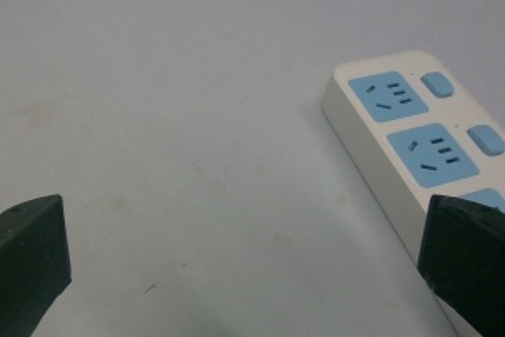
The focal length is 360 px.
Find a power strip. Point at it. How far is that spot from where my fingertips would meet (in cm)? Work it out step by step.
Where the fingertips would meet: pixel (239, 206), depth ≈ 11.2 cm
Power strip: pixel (425, 142), depth ≈ 18.5 cm
Ahead = object depth − fingertip depth = 18.5 − 11.2 = 7.3 cm
Right of the fingertips ≈ 10.1 cm
Down from the fingertips ≈ -2.8 cm
Total distance = √(ahead² + right² + down²) = √(7.3² + 10.1² + (-2.8)²) = 12.8 cm
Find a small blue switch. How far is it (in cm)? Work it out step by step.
Position in the image: (485, 137)
Opposite edges: (474, 127), (499, 152)
Span in the image = √((499 − 474)² + (152 − 127)²) = 35 px
True span ≈ 1.7 cm
Depth = focal length × true span / span in the image = 360 × 1.7 / 35 = 17.5 cm
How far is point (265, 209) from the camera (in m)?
0.195
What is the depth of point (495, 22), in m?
0.287
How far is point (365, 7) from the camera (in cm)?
29.7
